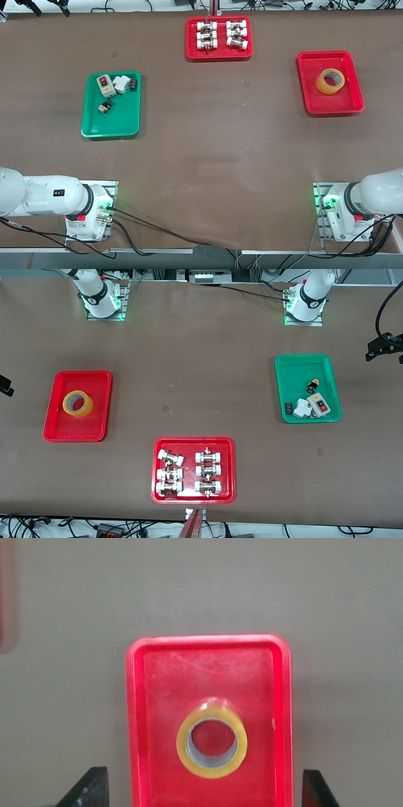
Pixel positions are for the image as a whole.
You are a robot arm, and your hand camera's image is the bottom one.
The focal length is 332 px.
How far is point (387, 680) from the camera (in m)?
0.568
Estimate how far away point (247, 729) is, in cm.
56.8
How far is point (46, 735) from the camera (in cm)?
56.7
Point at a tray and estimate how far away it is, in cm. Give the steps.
Location: (153, 699)
Endpoints: (129, 738), (292, 733)
Span in the image = sqrt((292 - 129)^2 + (738 - 733)^2) = 163 px
Actual span: about 26.9 cm
Distance from the camera = focal length * actual span / span in the image = 332 * 26.9 / 163 = 54.8 cm
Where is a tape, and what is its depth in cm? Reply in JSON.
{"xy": [183, 750], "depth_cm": 52.0}
